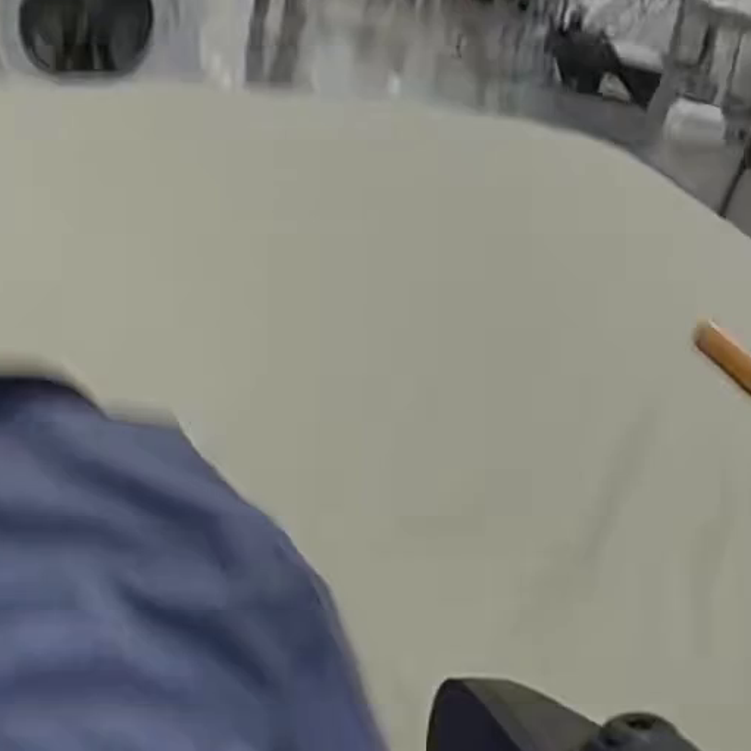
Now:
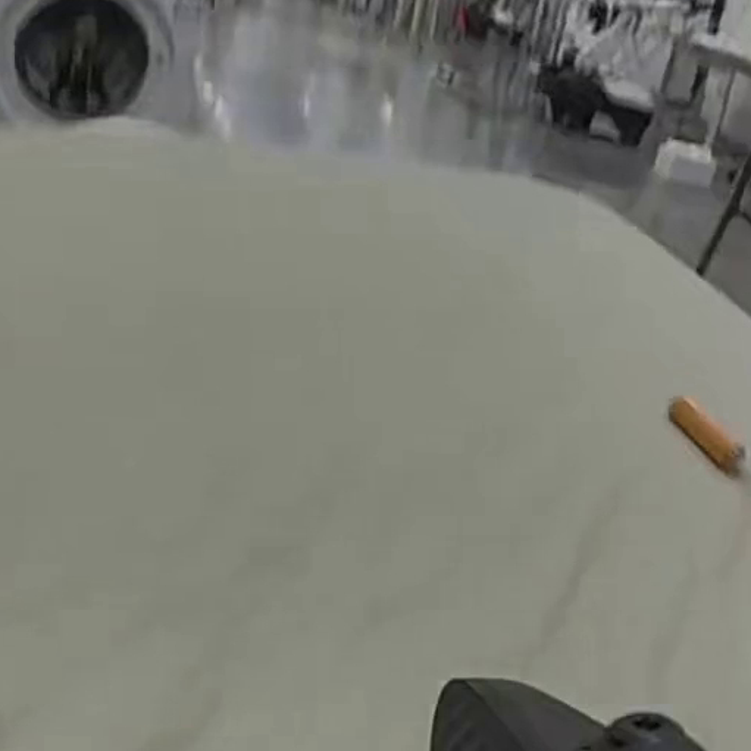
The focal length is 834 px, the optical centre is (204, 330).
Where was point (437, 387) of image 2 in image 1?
[457, 314]
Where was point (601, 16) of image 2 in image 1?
out of view
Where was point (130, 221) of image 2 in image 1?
[138, 163]
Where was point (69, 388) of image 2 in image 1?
[80, 318]
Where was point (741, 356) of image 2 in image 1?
out of view
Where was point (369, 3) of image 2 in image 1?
out of view
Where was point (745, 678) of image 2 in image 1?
out of view
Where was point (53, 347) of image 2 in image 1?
[62, 280]
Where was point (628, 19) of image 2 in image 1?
out of view
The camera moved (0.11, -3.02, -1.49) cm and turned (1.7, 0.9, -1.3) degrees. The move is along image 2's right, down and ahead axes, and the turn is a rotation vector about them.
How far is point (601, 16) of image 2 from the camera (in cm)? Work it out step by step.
Same point in image 1: out of view, so can't triangulate
Depth ~ 433.9 cm
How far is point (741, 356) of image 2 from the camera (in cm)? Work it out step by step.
Same point in image 1: out of view, so can't triangulate
Depth ~ 68.4 cm
